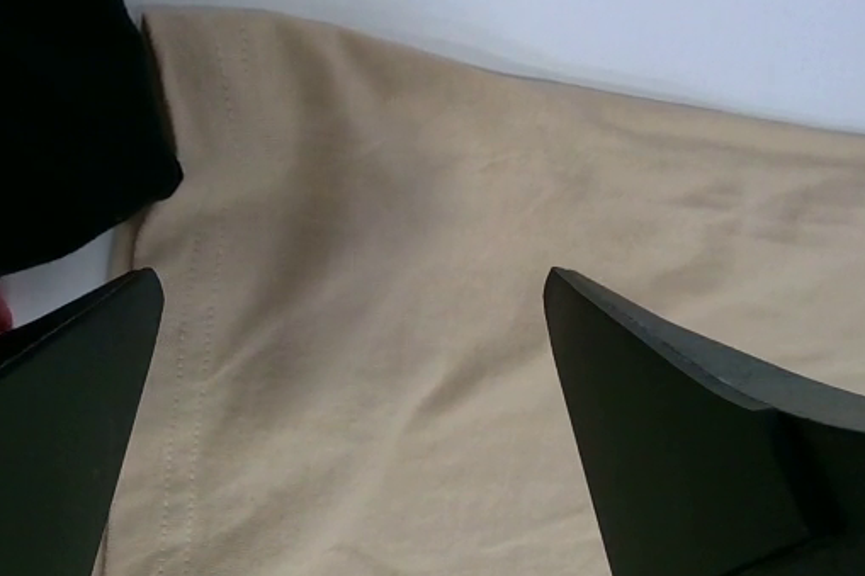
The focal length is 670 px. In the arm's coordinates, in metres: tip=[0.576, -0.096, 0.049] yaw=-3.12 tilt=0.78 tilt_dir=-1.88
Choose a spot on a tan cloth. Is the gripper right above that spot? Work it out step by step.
Tan cloth: at (491, 180)
Spot straight below the gripper: (317, 254)
Error right in the picture ≈ 0.051 m
Error up in the picture ≈ 0.018 m
Picture right, in the arm's axes = (cos(yaw), sin(yaw)) = (cos(-3.12), sin(-3.12)) = (-1.000, -0.022)
Picture up, in the arm's axes = (-sin(yaw), cos(yaw)) = (0.022, -1.000)
Move = error right * picture right + error up * picture up = 0.051 * (-1.000, -0.022) + 0.018 * (0.022, -1.000) = (-0.051, -0.019) m
Goal = tip + move = (0.576, -0.096) + (-0.051, -0.019) = (0.525, -0.115) m
Length of the move = sqrt((-0.051)^2 + (-0.019)^2) = 0.054 m
Lined up (within 0.02 m)? 0.054 >= 0.02, so no
